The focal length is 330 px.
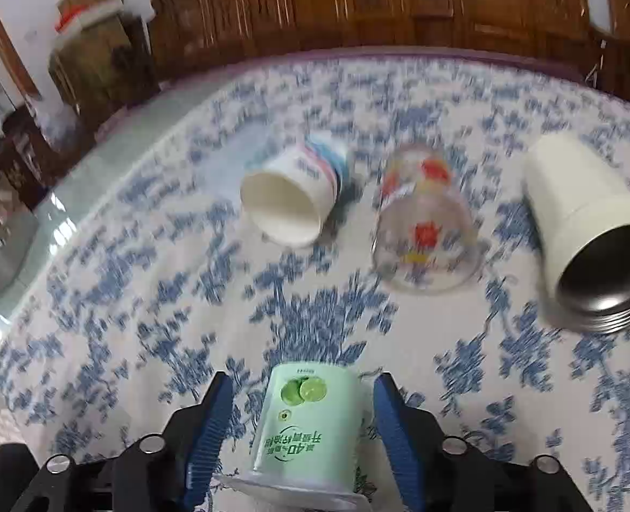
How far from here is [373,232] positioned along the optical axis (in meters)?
0.26

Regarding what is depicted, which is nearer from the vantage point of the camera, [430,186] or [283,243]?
[430,186]

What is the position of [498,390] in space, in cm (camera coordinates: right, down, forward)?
(10.3, 7.1, 15.3)

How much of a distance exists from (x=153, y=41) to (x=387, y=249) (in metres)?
2.07

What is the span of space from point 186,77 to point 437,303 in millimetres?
1894

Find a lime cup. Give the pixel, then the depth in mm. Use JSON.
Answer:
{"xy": [312, 430], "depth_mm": 118}

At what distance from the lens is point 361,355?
0.621 ft

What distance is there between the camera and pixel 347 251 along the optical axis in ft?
0.81

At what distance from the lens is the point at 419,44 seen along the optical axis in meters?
1.00

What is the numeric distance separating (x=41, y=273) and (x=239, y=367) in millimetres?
395

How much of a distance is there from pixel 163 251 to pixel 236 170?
0.349 ft

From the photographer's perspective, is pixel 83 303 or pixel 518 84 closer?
pixel 83 303

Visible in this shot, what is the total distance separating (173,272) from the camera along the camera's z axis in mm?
281

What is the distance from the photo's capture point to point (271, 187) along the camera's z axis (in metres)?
0.24

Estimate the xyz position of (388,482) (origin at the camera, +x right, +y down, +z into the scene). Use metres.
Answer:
(0.039, 0.112, 0.135)

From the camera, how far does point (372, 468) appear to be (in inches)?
5.61

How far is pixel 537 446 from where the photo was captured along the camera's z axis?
0.409 ft

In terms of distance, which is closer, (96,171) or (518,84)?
(518,84)
